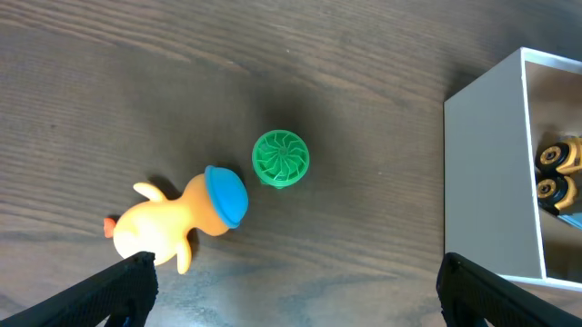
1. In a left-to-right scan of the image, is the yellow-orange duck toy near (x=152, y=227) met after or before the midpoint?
before
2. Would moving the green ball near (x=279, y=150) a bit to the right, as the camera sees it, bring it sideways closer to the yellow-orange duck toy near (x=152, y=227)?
no
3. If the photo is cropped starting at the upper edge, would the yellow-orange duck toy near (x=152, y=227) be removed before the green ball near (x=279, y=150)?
no
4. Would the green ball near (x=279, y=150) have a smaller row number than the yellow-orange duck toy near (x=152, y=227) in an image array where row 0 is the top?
yes
